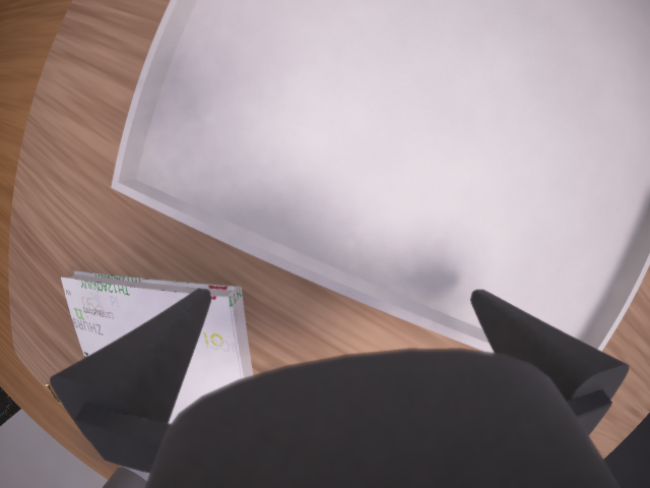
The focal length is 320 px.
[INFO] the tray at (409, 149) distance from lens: 11.8 centimetres.
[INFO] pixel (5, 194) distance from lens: 16.4 centimetres.
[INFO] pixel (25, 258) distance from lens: 17.4 centimetres.
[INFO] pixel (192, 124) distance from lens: 12.8 centimetres.
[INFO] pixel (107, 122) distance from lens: 13.7 centimetres.
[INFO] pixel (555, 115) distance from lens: 10.4 centimetres.
